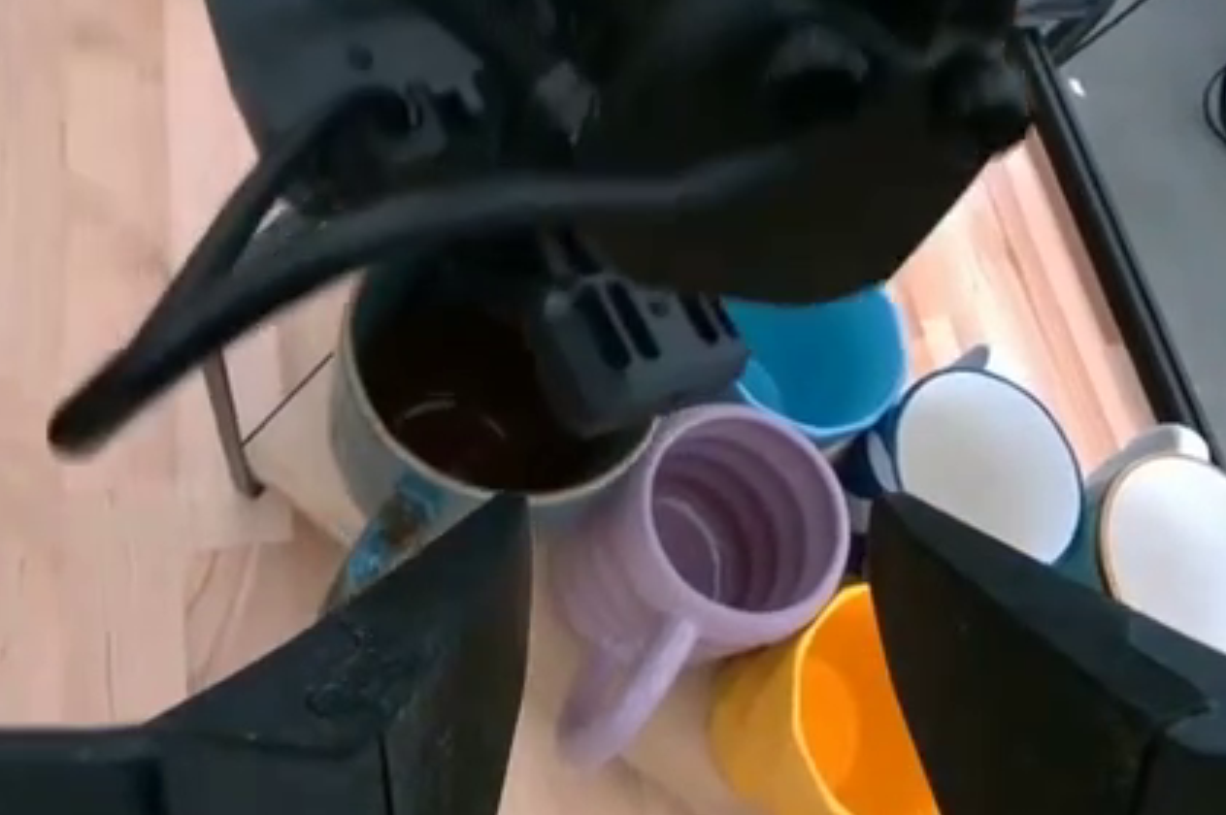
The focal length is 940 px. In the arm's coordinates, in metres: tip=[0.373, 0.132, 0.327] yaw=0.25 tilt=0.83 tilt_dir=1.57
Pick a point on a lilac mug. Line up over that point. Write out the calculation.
Lilac mug: pixel (714, 531)
Spot straight below the gripper: (436, 728)
Gap right in the picture ≈ 0.101 m
Gap up in the picture ≈ 0.074 m
Picture right, in the arm's axes = (cos(yaw), sin(yaw)) = (cos(0.25), sin(0.25)) = (0.969, 0.247)
Picture up, in the arm's axes = (-sin(yaw), cos(yaw)) = (-0.247, 0.969)
Move = gap right × picture right + gap up × picture up = 0.101 × (0.969, 0.247) + 0.074 × (-0.247, 0.969) = (0.080, 0.097) m
Goal = tip + move = (0.373, 0.132) + (0.080, 0.097) = (0.453, 0.229) m
Distance to move = √(0.080² + 0.097²) = 0.126 m
Lined up already (within 0.02 m)? 0.126 ≥ 0.02, so no
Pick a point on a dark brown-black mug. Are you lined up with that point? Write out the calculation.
Dark brown-black mug: pixel (461, 397)
Spot straight below the gripper: (436, 728)
Gap right in the picture ≈ -0.012 m (as if seen from straight overhead; perspective puts the point's pixel right of the landing spot)
Gap up in the picture ≈ 0.102 m
Picture right, in the arm's axes = (cos(yaw), sin(yaw)) = (cos(0.25), sin(0.25)) = (0.969, 0.247)
Picture up, in the arm's axes = (-sin(yaw), cos(yaw)) = (-0.247, 0.969)
Move = gap right × picture right + gap up × picture up = -0.012 × (0.969, 0.247) + 0.102 × (-0.247, 0.969) = (-0.037, 0.096) m
Goal = tip + move = (0.373, 0.132) + (-0.037, 0.096) = (0.336, 0.228) m
Distance to move = √((-0.037)² + 0.096²) = 0.103 m
Lined up (within 0.02 m)? 0.103 ≥ 0.02, so no
